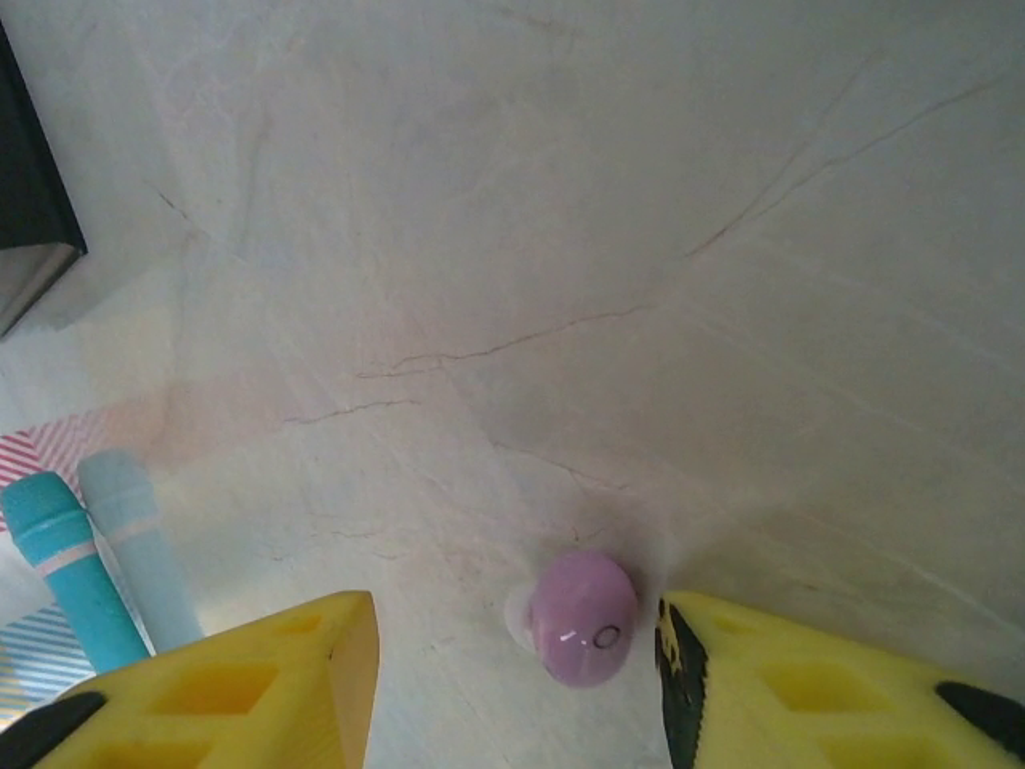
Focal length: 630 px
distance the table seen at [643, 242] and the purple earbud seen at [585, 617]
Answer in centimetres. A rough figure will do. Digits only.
5
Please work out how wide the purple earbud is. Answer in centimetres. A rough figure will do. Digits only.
2
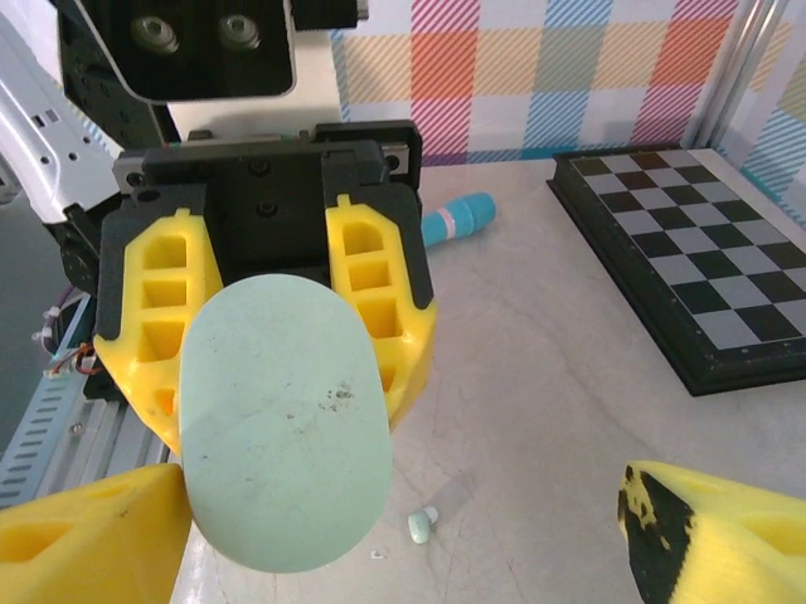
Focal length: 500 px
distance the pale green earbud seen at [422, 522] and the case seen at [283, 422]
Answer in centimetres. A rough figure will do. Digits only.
29
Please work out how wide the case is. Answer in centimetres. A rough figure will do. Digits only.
4
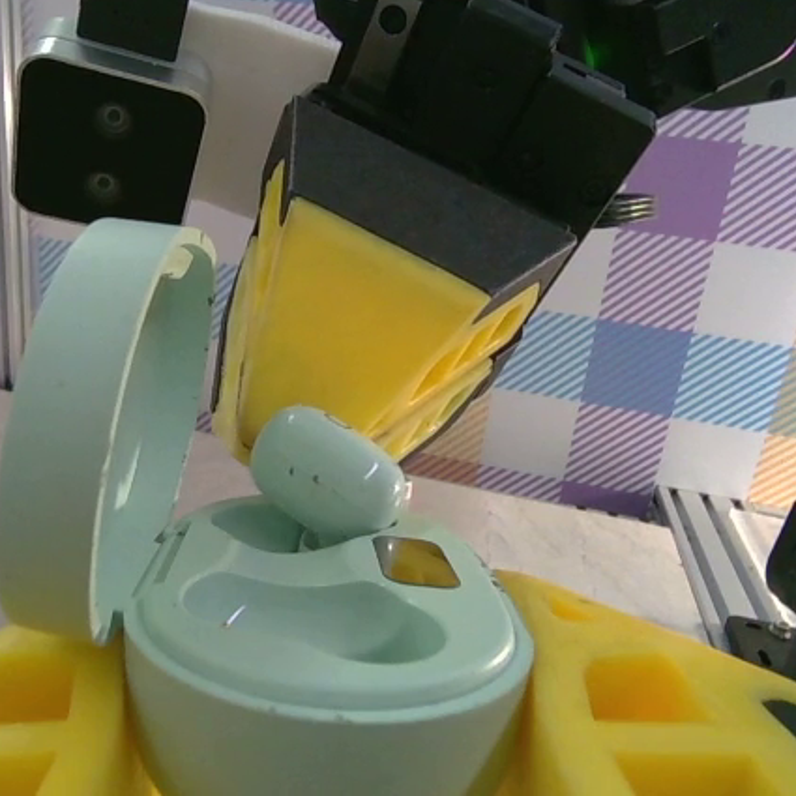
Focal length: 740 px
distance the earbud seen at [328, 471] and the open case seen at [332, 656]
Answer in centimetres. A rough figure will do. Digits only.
3
